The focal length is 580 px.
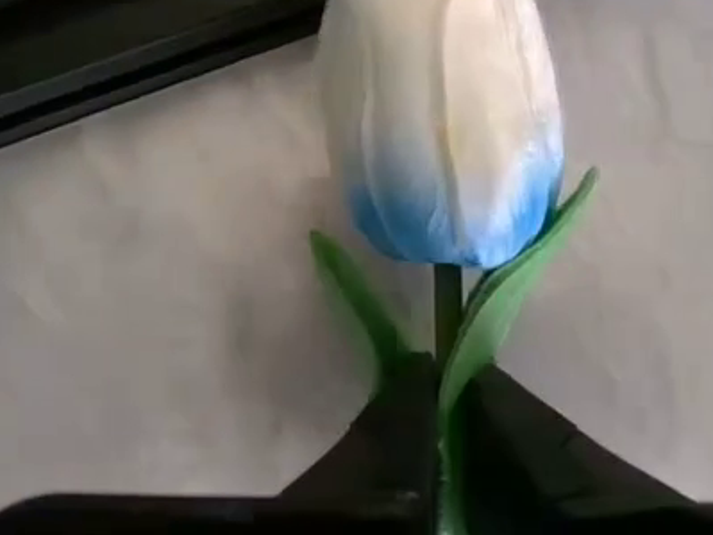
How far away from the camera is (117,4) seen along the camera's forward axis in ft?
0.328

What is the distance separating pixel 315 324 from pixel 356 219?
0.025 meters

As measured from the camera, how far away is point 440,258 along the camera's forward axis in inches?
3.18

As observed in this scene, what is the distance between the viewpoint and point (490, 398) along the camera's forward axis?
0.080m

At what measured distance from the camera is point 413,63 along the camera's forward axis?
77 millimetres

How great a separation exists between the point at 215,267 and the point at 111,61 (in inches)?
1.55

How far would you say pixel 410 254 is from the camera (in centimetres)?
8.2

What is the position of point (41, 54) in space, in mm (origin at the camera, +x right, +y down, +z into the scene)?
(-54, -36, 100)

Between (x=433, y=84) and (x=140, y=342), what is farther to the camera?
(x=140, y=342)

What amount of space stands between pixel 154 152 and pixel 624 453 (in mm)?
99

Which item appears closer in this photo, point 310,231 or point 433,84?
point 433,84

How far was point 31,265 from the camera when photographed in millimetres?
102

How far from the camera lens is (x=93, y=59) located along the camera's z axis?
0.100m

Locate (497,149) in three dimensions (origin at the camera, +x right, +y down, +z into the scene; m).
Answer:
(0.019, -0.016, 0.079)

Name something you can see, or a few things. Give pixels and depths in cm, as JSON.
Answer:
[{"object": "white bud", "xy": [444, 101], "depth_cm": 7.7}]

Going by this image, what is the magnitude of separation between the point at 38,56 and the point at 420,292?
0.253ft

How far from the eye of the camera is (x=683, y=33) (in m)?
0.098
